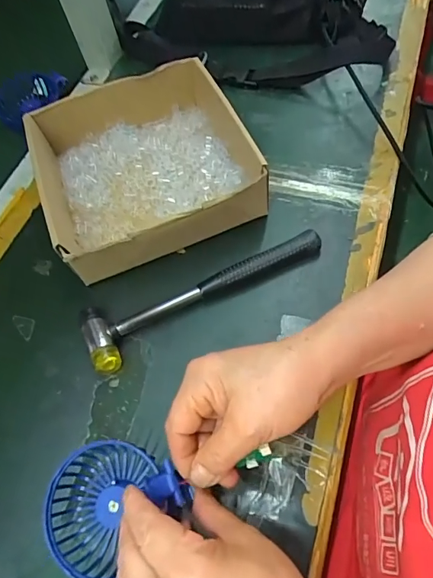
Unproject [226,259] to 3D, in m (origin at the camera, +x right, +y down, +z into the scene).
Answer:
(0.010, -0.031, 0.443)

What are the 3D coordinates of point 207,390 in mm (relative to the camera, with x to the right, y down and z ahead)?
(-6, 65, 270)

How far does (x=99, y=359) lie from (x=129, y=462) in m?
0.088

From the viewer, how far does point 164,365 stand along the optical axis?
0.375 m

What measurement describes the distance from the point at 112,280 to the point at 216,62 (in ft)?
1.032

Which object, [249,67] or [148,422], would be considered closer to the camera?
[148,422]

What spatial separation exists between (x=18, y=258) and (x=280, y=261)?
26.8 cm

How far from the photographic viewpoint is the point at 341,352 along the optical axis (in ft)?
0.906

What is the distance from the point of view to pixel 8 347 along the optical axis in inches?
15.67

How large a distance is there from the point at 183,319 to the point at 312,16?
0.420 m

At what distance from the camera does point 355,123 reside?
498 millimetres

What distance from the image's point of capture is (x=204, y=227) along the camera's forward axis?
405mm

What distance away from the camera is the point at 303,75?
511mm

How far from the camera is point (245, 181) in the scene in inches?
17.13

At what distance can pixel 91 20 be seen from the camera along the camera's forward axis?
52.4cm

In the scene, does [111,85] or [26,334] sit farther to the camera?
[111,85]

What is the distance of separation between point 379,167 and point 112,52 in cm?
36.9

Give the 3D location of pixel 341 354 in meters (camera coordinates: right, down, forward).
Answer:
(0.081, 0.043, 0.276)

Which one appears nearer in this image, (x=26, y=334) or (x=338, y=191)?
(x=26, y=334)

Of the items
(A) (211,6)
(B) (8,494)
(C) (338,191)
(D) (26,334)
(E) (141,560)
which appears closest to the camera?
(E) (141,560)

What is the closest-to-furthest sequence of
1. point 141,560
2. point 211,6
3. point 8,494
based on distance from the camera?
point 141,560 < point 8,494 < point 211,6

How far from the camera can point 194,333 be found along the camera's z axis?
383 millimetres

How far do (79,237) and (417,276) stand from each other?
0.316m
